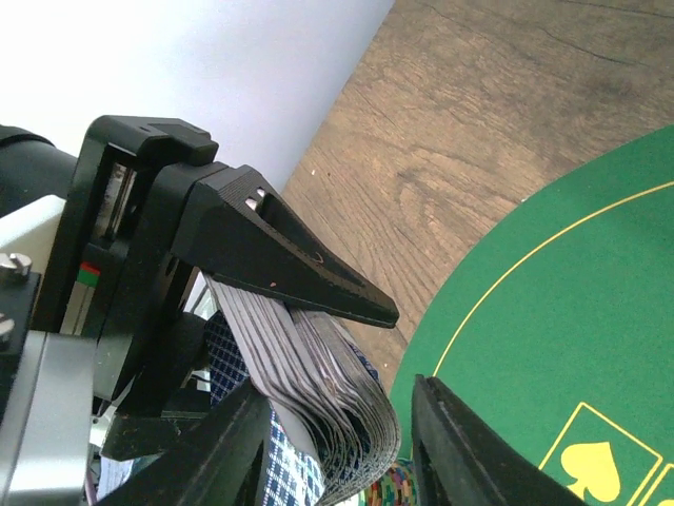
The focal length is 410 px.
Query: Say whether the point at (261, 121) sits closer to the lens than the point at (73, 45) does.
[a] Yes
[b] No
Result: b
Query: Distance from the point at (261, 121) to the point at (210, 210)?
[a] 21.8 inches
[b] 10.0 inches
Result: a
Query: Estimate the extra distance from the camera to the point at (166, 161) compared with the point at (421, 479).
Result: 1.1 inches
Query: Can you tell how far the point at (121, 78) is from the camera?
[a] 13.2 inches
[b] 31.9 inches
[c] 49.6 inches
[d] 20.5 inches
Result: d
Query: How far from the camera would you say the point at (210, 210) is?
[a] 4.0 inches
[b] 15.9 inches
[c] 8.0 inches
[d] 2.0 inches
Result: a
Query: Depth reading at the point at (222, 259)?
[a] 2.2 inches
[b] 4.3 inches
Result: b
